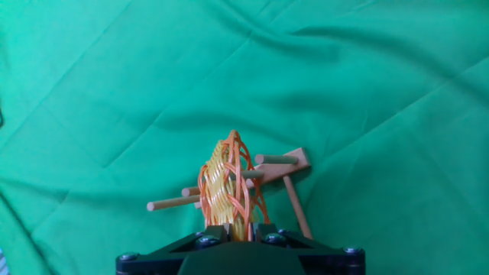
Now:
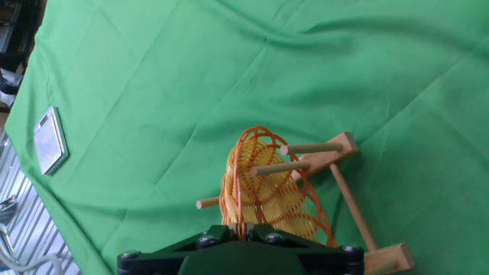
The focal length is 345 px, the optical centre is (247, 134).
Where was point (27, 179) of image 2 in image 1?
out of view
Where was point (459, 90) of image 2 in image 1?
[435, 115]
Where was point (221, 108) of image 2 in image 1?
[191, 96]
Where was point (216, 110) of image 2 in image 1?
[186, 98]
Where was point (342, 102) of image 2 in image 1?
[321, 110]
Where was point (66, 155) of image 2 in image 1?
[0, 122]
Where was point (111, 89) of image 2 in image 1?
[64, 57]
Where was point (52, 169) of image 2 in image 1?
out of view
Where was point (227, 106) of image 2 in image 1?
[198, 96]
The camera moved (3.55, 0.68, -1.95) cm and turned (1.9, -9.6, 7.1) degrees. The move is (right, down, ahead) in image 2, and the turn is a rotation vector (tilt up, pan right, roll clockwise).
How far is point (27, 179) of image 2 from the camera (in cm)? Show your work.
In image 1: out of view, so can't triangulate
Depth by eye ≈ 85.3 cm
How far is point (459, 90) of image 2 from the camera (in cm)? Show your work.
In image 1: (435, 115)
Lens distortion: small
Without the rotation = (435, 115) rotated by (-1.9, 9.6, -7.1) degrees = (514, 95)
Parallax in x = 514 - 459 = 55 px
Pixels from centre = 514 - 247 = 267 px
Depth = (focal length * move right - pixels from centre * move ahead) / parallax = (345 * 3.55 - 267 * (-1.95)) / 55 = (1224.75 - (-520.65)) / 55 = 1745.4 / 55 = 31.7 cm
